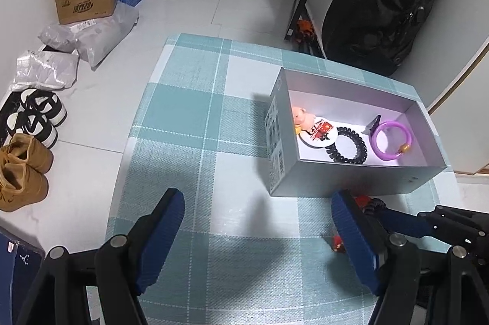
Q: Jaw opening for the round badge near [322, 134]?
A: The round badge near [322, 134] has a width of 0.027m.
Q: Need depth of the round badge near [322, 134] from the camera.
A: The round badge near [322, 134] has a depth from the camera of 0.237m.
Q: Work out which of the grey box and the black bag is closer to the camera.
A: In the depth comparison of the grey box and the black bag, the closer one is the grey box.
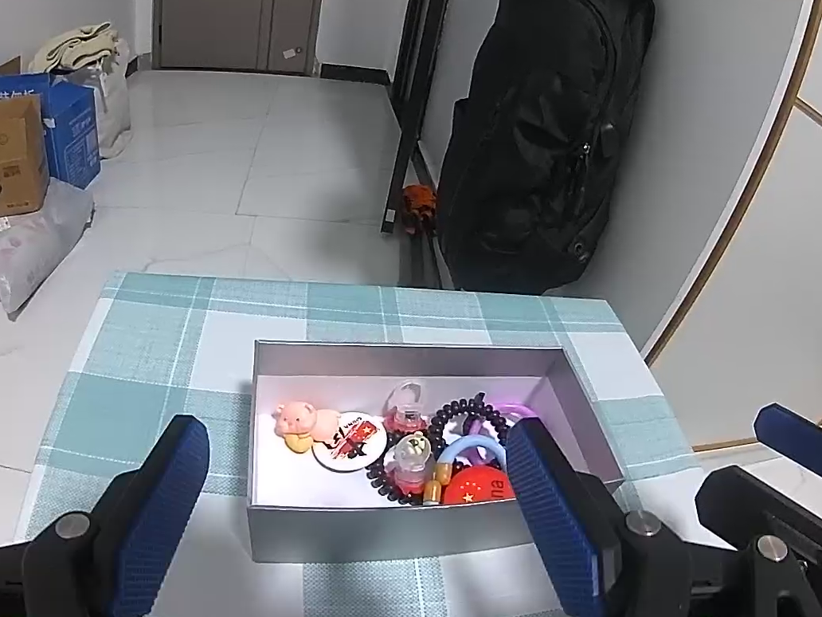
Q: Jaw opening for the pink pig toy?
A: The pink pig toy has a width of 0.034m.
Q: Need depth of the grey box from the camera.
A: The grey box has a depth from the camera of 0.182m.
Q: Work out which of the black backpack and the pink pig toy is closer to the camera.
A: In the depth comparison of the black backpack and the pink pig toy, the closer one is the pink pig toy.
